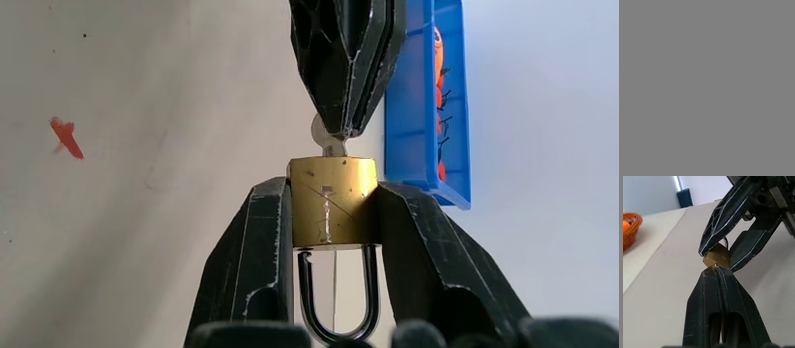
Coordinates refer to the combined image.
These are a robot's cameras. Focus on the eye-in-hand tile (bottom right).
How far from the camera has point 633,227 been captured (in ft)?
1.338

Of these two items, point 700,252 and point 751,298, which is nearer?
point 751,298

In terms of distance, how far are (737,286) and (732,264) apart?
0.155 feet

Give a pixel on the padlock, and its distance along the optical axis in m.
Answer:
[716, 256], 0.114 m

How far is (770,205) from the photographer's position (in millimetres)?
123

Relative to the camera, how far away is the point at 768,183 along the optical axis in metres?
0.106

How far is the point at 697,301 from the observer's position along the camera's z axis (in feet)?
0.208

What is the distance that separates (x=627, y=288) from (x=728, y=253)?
9.75 inches

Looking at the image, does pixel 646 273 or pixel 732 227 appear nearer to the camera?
pixel 732 227

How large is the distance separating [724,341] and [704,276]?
3.3cm

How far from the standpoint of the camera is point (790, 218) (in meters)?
0.122

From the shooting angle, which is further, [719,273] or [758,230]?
[758,230]

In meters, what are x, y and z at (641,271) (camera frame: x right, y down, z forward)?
(-0.153, 0.023, 0.314)

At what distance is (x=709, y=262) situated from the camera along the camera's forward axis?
4.45 inches

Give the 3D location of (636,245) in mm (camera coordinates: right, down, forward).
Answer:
(-222, -52, 420)

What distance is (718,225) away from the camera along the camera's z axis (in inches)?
3.90

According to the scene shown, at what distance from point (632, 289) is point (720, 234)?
249 mm

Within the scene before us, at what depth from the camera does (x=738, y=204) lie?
10.0 cm
